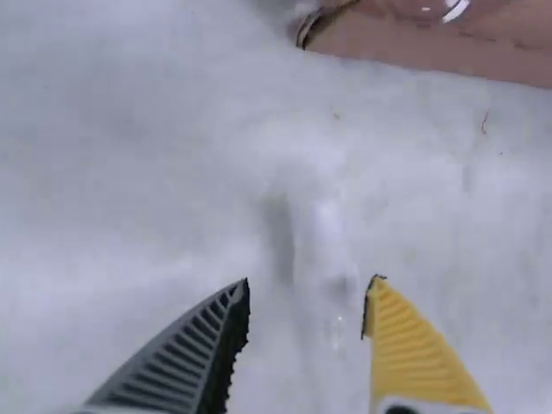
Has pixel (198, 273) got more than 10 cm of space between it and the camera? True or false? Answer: True
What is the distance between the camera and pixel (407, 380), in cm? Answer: It's 8.6 cm away.
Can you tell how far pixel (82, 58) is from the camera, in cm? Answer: It's roughly 13.0 cm from the lens.
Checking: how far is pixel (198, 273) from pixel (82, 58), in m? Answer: roughly 0.084 m
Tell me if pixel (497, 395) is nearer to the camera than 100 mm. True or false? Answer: False
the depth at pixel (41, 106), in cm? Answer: Approximately 13.1 cm.
